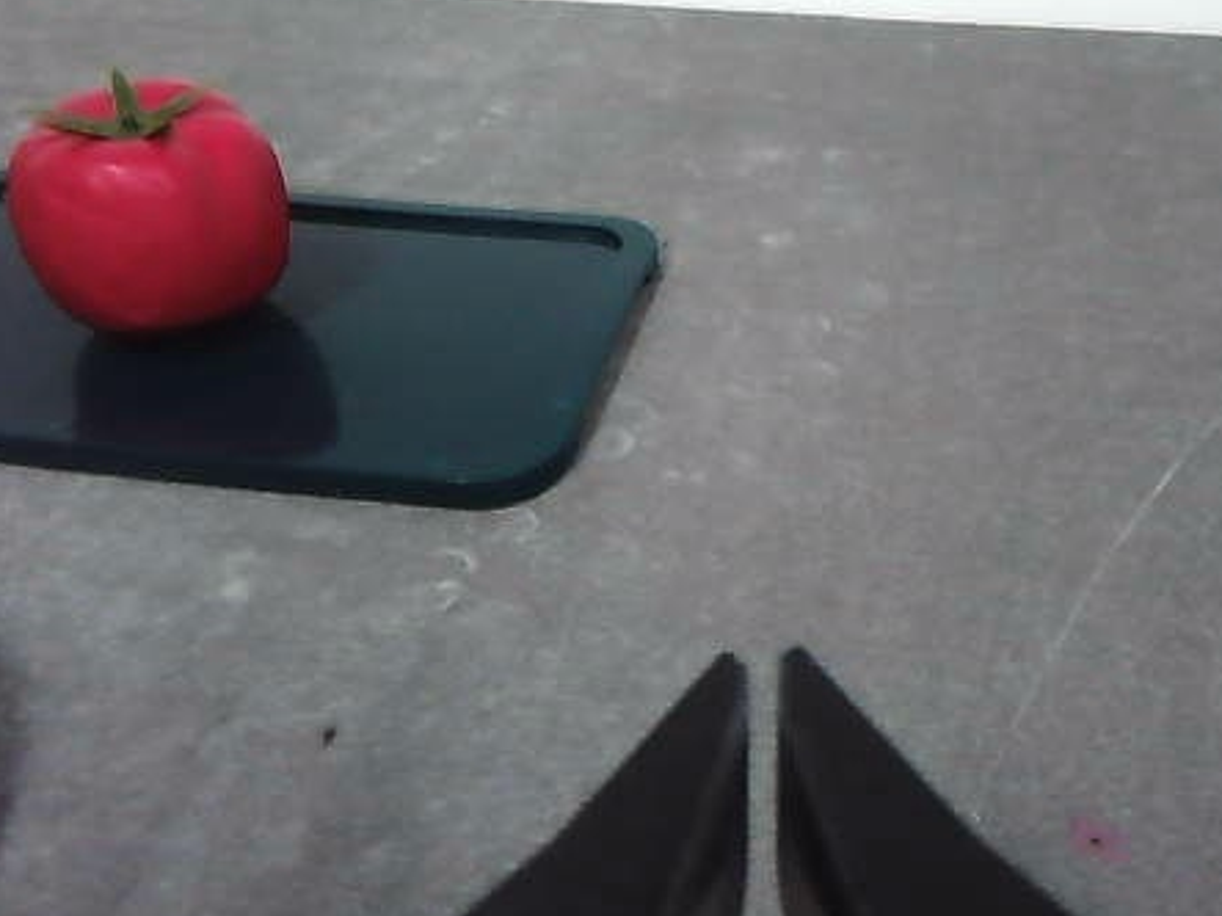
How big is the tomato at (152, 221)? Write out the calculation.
Physical size ≈ 8.2 cm
Opposite edges: (115, 72), (179, 327)
Size in pixels = √((179 − 115)² + (327 − 72)²) = 263 px
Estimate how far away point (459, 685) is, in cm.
27.7
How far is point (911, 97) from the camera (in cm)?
58.8
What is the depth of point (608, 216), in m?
0.458
